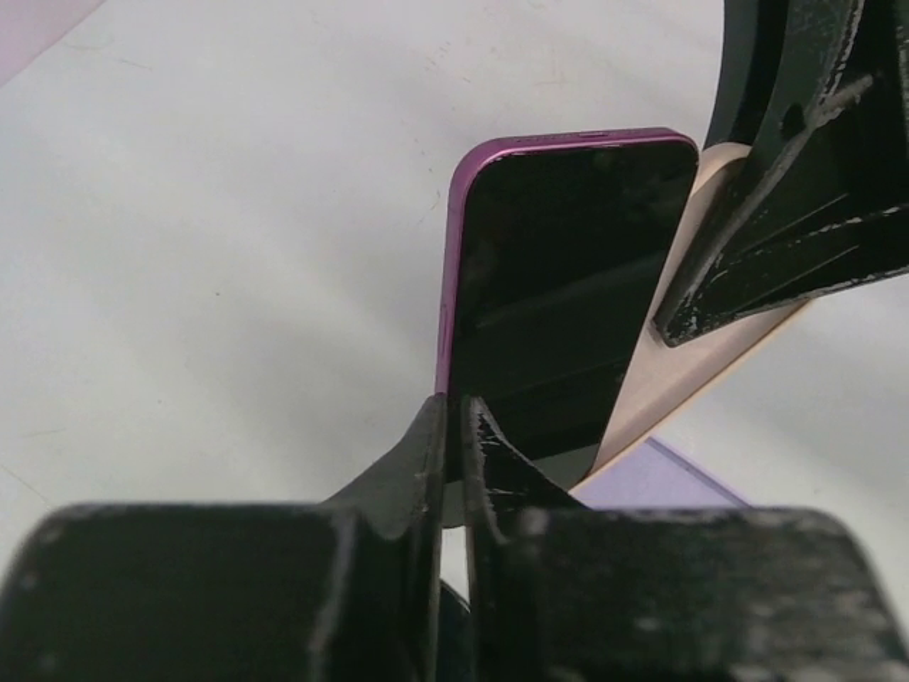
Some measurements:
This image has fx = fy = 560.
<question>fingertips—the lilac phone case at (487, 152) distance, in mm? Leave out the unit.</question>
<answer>67</answer>
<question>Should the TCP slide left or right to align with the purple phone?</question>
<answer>right</answer>
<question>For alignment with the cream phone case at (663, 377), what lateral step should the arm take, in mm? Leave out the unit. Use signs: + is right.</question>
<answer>78</answer>
